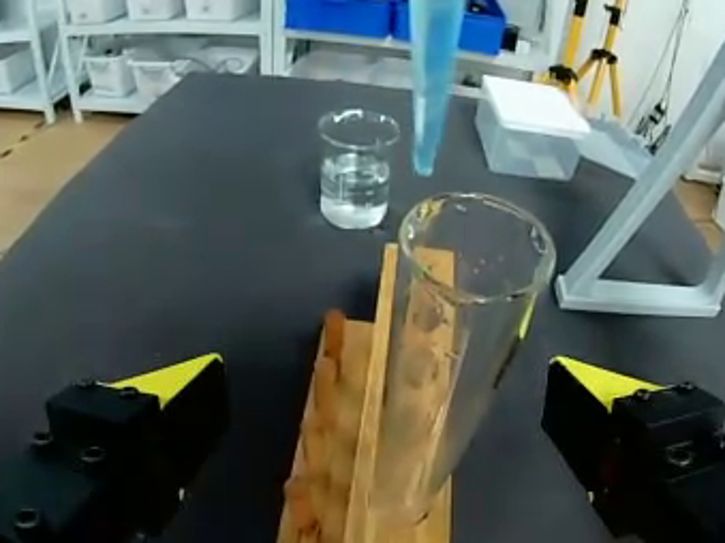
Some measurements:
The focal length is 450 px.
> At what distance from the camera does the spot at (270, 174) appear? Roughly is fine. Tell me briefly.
About 432 mm from the camera.
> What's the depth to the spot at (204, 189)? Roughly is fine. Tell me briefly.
Estimated at 409 mm.
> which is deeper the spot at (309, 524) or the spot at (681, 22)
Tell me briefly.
The spot at (681, 22) is the more distant one.
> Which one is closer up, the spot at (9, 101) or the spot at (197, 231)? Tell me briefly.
Closer: the spot at (197, 231)
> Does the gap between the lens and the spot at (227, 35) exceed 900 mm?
Yes.
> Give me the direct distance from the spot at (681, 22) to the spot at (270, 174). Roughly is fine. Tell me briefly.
Estimated: 2445 mm.
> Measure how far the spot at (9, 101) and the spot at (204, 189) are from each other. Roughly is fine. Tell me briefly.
2688 mm or so.
